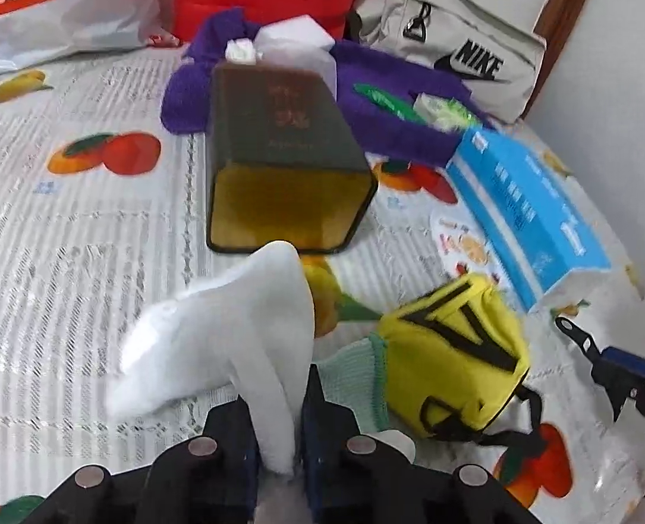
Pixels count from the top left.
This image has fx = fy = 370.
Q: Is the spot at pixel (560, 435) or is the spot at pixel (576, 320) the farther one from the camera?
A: the spot at pixel (576, 320)
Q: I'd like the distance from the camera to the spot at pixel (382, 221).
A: 9.8 in
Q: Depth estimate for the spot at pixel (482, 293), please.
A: 8.2 in
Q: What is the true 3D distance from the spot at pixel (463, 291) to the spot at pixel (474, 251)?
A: 2.6 in
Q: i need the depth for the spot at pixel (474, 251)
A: 10.2 in
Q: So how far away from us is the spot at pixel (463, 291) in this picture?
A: 8.2 in
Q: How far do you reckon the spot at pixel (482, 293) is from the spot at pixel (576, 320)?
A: 5.4 in
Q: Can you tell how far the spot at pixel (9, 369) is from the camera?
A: 4.4 in
